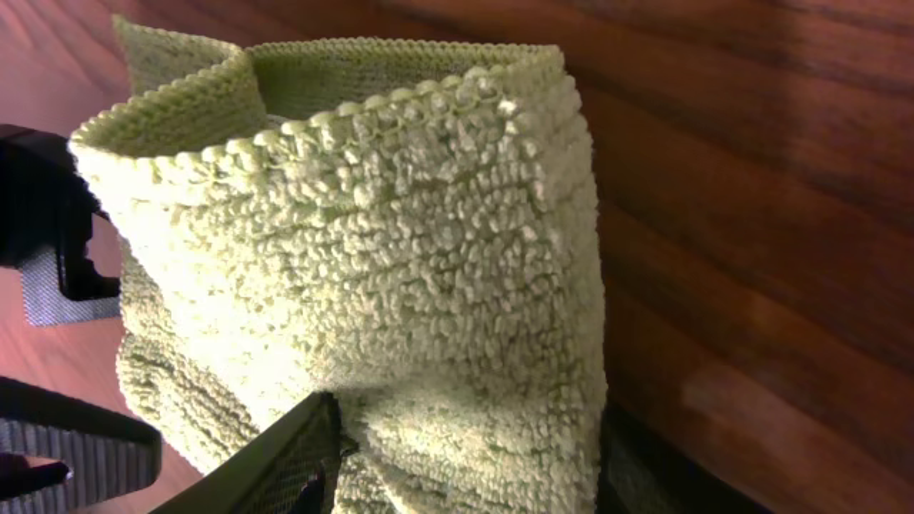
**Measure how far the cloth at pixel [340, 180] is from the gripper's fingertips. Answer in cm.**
5.5

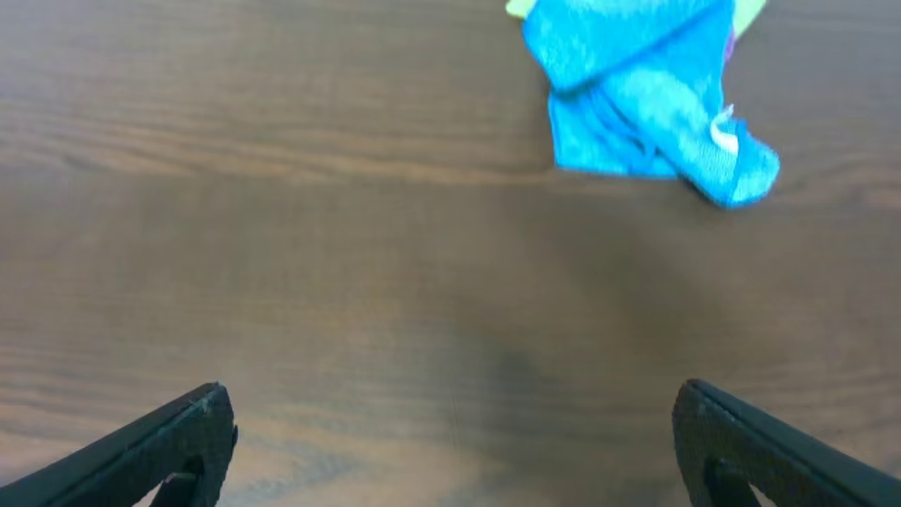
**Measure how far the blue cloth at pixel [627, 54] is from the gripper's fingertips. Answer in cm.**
30.4

